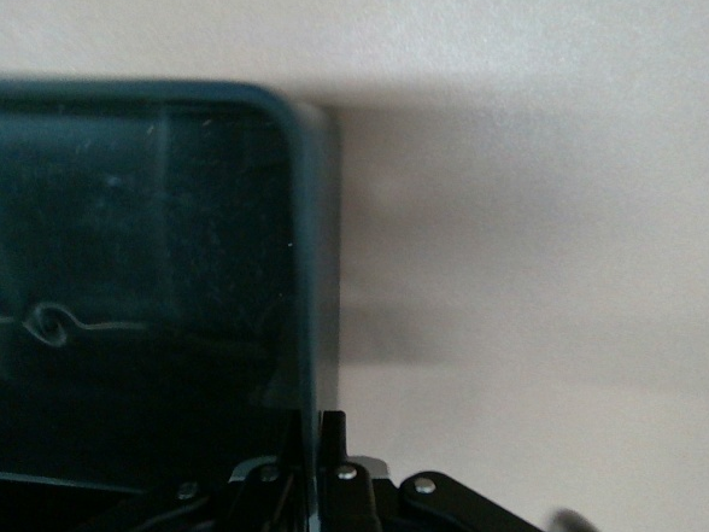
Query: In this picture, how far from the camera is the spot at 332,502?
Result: approx. 104 mm
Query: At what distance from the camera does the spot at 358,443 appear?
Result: approx. 247 mm
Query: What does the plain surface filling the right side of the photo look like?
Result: Pale, smooth and greyish-beige
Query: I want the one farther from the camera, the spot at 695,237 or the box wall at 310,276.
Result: the spot at 695,237
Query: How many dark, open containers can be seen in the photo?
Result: There is one dark, open container.
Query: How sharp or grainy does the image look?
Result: Slightly blurry and grainy
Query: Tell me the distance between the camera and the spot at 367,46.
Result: approx. 180 mm
